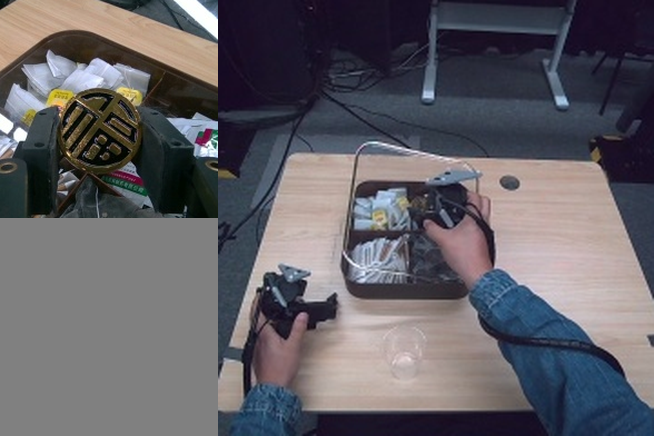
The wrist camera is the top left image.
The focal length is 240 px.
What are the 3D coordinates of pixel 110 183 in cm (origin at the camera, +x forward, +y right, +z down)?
(19.8, 0.1, 6.0)

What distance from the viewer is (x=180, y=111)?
25.9cm

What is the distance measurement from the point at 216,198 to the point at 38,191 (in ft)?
0.155

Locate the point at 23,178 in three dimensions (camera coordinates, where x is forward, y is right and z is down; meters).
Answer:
(0.060, -0.022, 0.018)

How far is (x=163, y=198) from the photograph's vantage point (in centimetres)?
7.7

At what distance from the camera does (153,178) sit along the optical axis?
0.267 ft

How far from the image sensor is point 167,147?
7.5 cm

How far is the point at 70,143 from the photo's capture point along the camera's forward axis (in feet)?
0.290

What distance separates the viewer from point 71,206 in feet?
0.545

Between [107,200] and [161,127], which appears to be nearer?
[161,127]

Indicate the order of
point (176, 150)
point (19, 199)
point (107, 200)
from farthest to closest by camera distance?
point (107, 200), point (176, 150), point (19, 199)

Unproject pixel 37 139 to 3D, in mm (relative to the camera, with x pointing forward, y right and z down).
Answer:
(74, -23, 10)

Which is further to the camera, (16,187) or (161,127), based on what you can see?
(161,127)

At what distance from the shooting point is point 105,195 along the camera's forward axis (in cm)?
17.3

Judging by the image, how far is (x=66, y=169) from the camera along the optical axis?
0.178 meters

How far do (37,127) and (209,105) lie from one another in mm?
200

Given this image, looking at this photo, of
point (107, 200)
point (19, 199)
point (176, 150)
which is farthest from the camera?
point (107, 200)

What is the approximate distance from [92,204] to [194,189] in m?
0.108

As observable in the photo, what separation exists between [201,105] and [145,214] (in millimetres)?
129

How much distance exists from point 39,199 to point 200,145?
16.5 centimetres

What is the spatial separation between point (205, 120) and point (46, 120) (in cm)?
18.2

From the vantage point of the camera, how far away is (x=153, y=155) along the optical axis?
0.082 m
